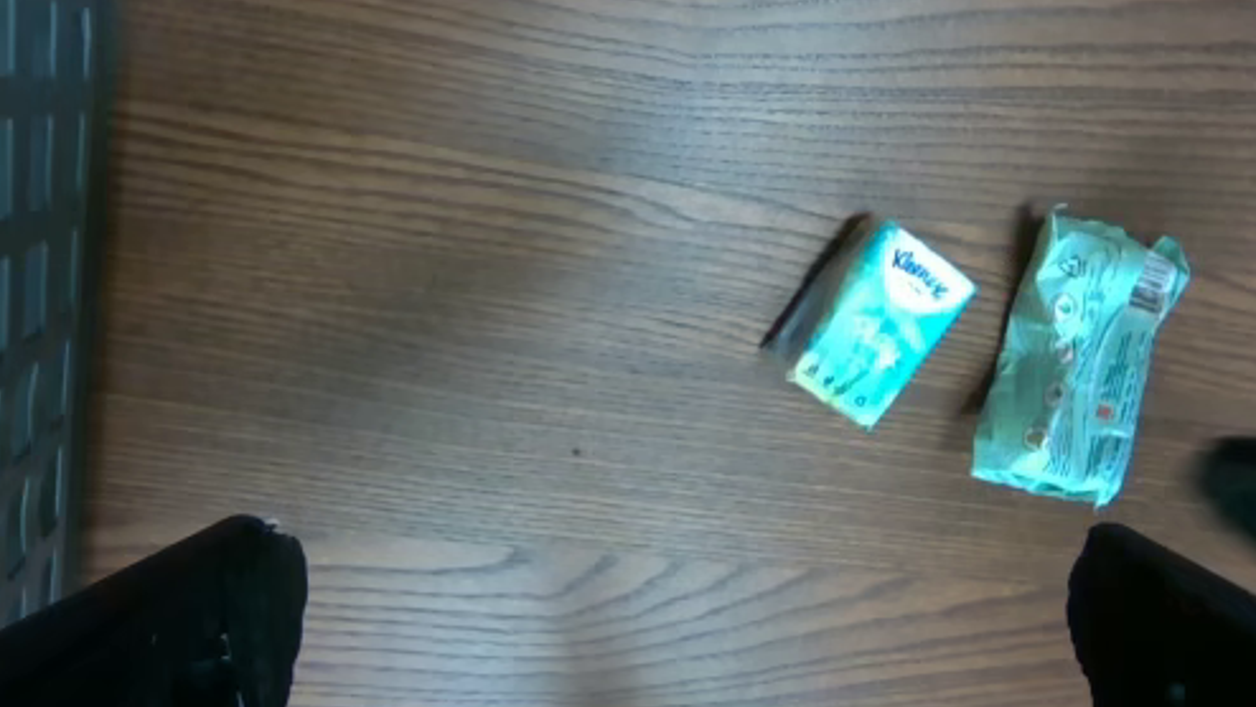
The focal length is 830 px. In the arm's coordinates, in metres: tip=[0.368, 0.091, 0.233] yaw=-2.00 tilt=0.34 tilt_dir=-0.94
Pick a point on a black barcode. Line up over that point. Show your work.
Black barcode: at (1147, 298)
Going straight down, the gripper lands at: (575, 249)
Error right in the picture: about 0.240 m
Error up in the picture: about -0.021 m
Picture right, in the arm's axes = (cos(yaw), sin(yaw)) = (cos(-2.00), sin(-2.00)) = (-0.416, -0.909)
Picture up, in the arm's axes = (-sin(yaw), cos(yaw)) = (0.909, -0.416)
Move = error right * picture right + error up * picture up = 0.240 * (-0.416, -0.909) + (-0.021) * (0.909, -0.416) = (-0.119, -0.209) m
Target = tip + move = (0.368, 0.091) + (-0.119, -0.209) = (0.249, -0.118) m
Distance to move = sqrt((-0.119)^2 + (-0.209)^2) = 0.241 m
Lined up before the move (within 0.02 m)? 0.241 >= 0.02, so no
